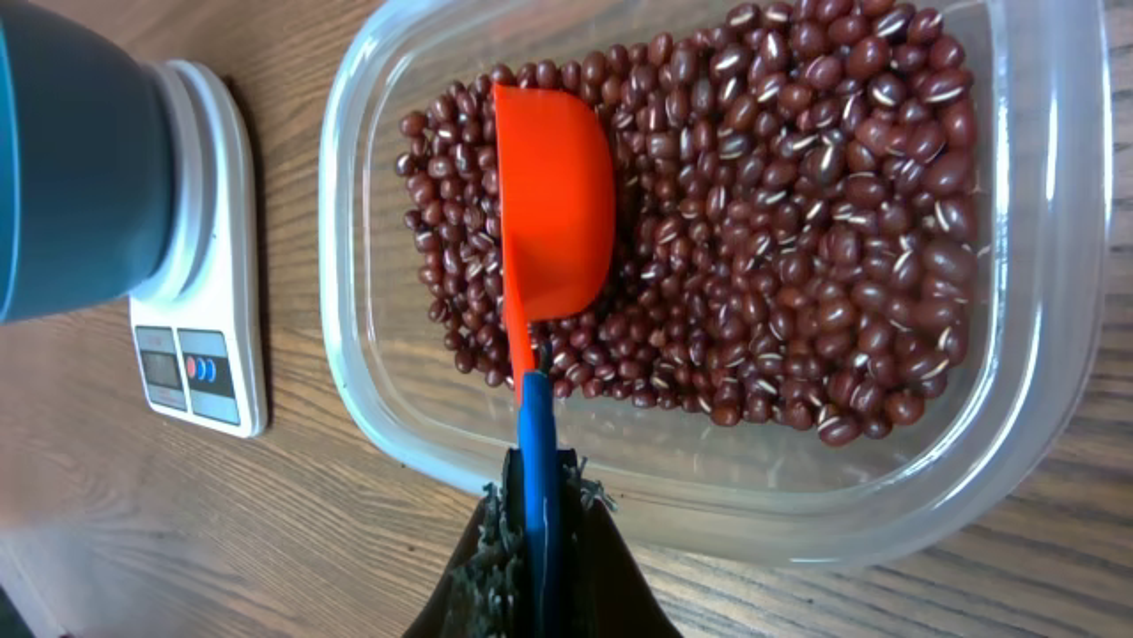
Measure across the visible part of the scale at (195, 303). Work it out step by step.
Actual span ≈ 21.4 cm
Edges: (181, 60), (202, 425)
Span in the image = √((202 - 181)² + (425 - 60)²) = 366 px
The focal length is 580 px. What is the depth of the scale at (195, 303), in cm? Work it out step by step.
Distance from the camera = focal length · actual span / span in the image = 580 · 21.4 / 366 = 33.9 cm
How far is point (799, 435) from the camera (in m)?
0.156
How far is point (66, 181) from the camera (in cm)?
25.0
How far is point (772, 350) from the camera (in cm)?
13.3
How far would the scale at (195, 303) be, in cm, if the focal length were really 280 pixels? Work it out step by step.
Distance from the camera = focal length · actual span / span in the image = 280 · 21.4 / 366 = 16.4 cm
